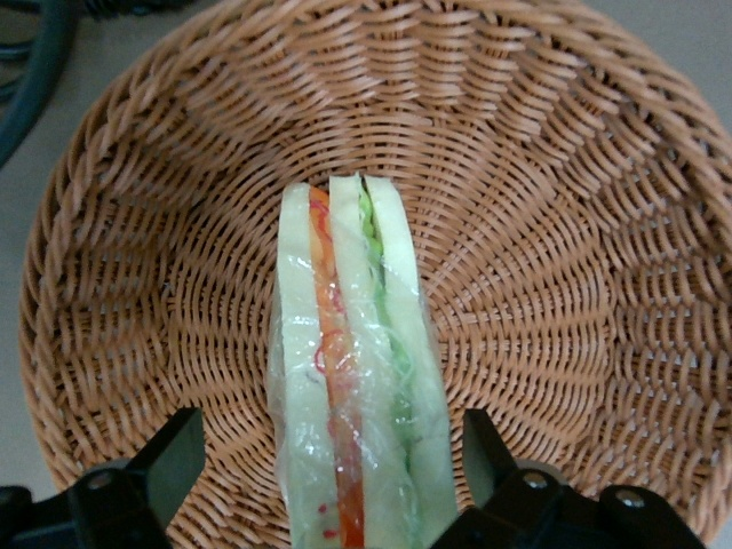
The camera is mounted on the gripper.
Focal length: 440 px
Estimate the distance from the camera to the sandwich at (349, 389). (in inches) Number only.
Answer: 5
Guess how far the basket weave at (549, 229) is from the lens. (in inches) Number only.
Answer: 8
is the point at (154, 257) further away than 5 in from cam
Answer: yes
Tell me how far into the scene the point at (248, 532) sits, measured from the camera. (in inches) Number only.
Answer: 9
